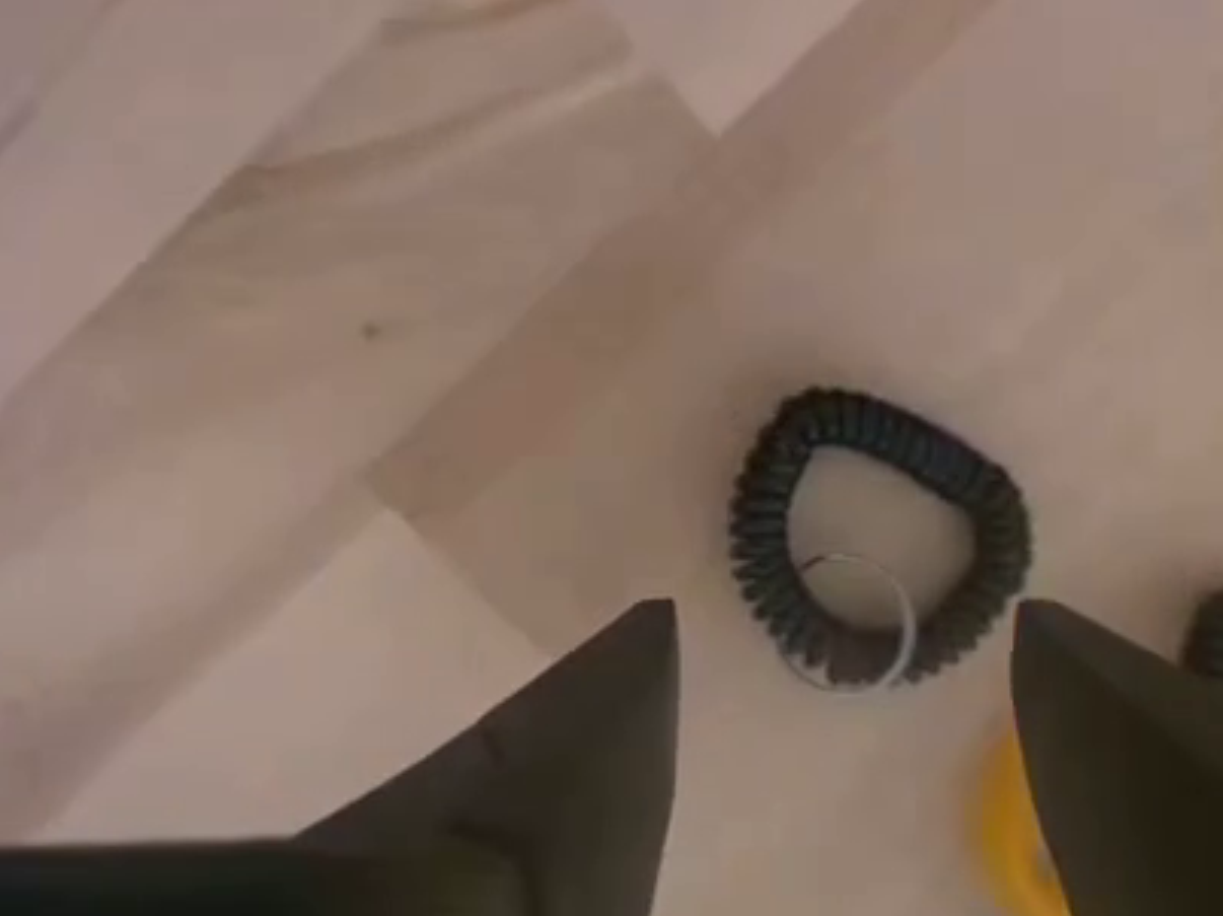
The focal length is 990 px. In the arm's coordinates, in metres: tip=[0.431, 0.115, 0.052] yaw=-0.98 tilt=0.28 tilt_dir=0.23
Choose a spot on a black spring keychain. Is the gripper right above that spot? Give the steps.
Black spring keychain: pixel (862, 655)
Going straight down, the gripper lands at: (790, 560)
Offset right in the picture ≈ 0.013 m
Offset up in the picture ≈ -0.017 m
Picture right, in the arm's axes = (cos(yaw), sin(yaw)) = (cos(-0.98), sin(-0.98)) = (0.557, -0.830)
Picture up, in the arm's axes = (-sin(yaw), cos(yaw)) = (0.830, 0.557)
Move = offset right × picture right + offset up × picture up = 0.013 × (0.557, -0.830) + (-0.017) × (0.830, 0.557) = (-0.007, -0.020) m
New position = tip + move = (0.431, 0.115) + (-0.007, -0.020) = (0.424, 0.095) m
Distance to move = √((-0.007)² + (-0.020)²) = 0.021 m
Lined up (within 0.02 m)? 0.021 ≥ 0.02, so no
